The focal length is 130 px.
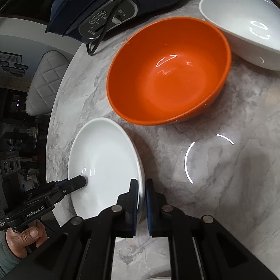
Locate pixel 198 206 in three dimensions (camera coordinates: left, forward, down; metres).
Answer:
(-0.054, 0.101, 0.060)

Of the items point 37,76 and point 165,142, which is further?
point 37,76

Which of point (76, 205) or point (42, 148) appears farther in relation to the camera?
point (42, 148)

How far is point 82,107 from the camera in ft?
0.818

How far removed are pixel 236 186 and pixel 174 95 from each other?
103 mm

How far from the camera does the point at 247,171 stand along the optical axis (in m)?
0.080

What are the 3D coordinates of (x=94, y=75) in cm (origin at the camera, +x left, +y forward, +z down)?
(9.3, 24.2, -13.7)

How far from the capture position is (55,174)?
0.327m

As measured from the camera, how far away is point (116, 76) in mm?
122

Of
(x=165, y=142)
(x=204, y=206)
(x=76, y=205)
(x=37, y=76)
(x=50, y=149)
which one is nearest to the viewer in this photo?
(x=204, y=206)

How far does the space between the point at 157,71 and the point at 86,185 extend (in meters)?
0.192

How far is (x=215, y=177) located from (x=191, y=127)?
5.0cm

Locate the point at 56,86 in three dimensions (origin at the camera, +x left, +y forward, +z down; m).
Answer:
(0.579, 0.731, -0.383)

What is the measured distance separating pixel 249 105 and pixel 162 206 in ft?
0.367

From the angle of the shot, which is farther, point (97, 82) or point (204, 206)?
point (97, 82)

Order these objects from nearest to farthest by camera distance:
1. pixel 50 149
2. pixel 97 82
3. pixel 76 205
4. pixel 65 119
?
pixel 76 205 < pixel 97 82 < pixel 65 119 < pixel 50 149

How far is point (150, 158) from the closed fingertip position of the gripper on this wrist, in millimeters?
31

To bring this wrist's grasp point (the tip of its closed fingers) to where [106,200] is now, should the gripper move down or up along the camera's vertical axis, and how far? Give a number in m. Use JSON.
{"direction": "down", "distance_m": 0.038}

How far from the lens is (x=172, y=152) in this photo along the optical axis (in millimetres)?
125

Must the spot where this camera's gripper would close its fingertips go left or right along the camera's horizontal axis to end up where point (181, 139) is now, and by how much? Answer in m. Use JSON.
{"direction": "right", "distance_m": 0.038}

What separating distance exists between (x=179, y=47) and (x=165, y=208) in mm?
146

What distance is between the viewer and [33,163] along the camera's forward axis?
3214mm

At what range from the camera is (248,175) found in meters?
0.079

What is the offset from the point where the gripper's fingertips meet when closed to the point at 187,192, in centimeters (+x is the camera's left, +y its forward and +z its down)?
(-4.3, -1.6, 0.3)

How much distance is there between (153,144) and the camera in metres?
0.139

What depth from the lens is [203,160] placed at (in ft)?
0.349

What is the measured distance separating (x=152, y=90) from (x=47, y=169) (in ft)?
1.546
